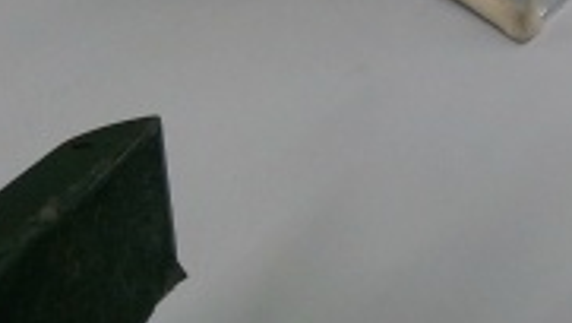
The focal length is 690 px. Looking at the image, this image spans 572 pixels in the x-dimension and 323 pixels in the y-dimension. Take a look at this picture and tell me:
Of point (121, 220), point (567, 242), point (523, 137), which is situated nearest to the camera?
point (121, 220)

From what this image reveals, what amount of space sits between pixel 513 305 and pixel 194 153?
0.110 metres

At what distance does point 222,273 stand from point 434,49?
103 millimetres

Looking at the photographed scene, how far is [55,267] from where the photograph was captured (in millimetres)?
75

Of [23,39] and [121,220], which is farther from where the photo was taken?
[23,39]

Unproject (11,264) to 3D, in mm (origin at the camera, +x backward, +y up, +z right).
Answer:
(-69, -9, -24)

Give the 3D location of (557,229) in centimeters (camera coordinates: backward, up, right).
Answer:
(-19.0, -2.0, 7.8)

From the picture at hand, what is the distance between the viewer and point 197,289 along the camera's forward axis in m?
0.203

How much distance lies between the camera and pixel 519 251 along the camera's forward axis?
189mm

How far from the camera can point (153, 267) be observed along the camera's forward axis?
92 mm

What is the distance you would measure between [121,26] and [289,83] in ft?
0.237

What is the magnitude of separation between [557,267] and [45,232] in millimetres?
150

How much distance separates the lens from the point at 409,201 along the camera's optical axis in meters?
0.205

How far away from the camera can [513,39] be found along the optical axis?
23.1 centimetres

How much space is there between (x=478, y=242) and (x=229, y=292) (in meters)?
0.071

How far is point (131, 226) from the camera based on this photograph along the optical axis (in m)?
0.087

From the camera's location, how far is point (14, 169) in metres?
0.239

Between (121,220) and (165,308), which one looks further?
(165,308)

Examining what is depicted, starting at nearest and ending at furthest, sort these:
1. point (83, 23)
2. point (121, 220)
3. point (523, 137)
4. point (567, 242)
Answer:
point (121, 220) < point (567, 242) < point (523, 137) < point (83, 23)

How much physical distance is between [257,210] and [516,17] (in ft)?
0.373

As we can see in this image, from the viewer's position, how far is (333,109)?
0.229 meters

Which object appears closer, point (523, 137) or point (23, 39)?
point (523, 137)

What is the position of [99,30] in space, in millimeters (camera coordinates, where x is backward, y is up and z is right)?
(-270, 49, -67)
